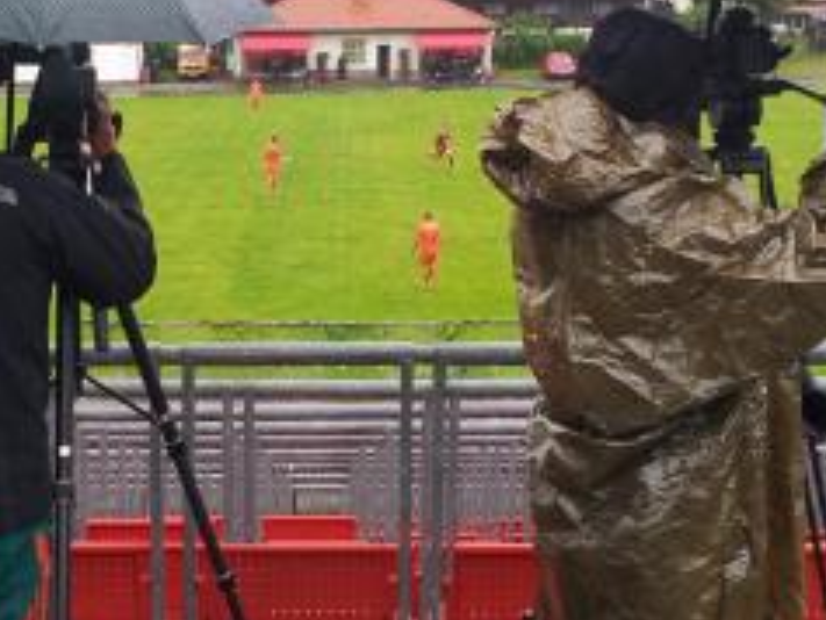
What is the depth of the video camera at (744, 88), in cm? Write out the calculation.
Endpoints: (744, 4), (741, 173)
Actual size ≈ 39.6 cm
Apparent size = √((744 - 741)² + (173 - 4)²) = 169 px
Focal length ≈ 1730 px
Depth = focal length × actual size / apparent size = 1730 × 39.6 / 169 = 405.4 cm
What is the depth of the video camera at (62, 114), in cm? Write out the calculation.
Endpoints: (86, 47), (49, 168)
Actual size ≈ 30.8 cm
Apparent size = √((86 - 49)² + (168 - 47)²) = 127 px
Depth = focal length × actual size / apparent size = 1730 × 30.8 / 127 = 419.6 cm
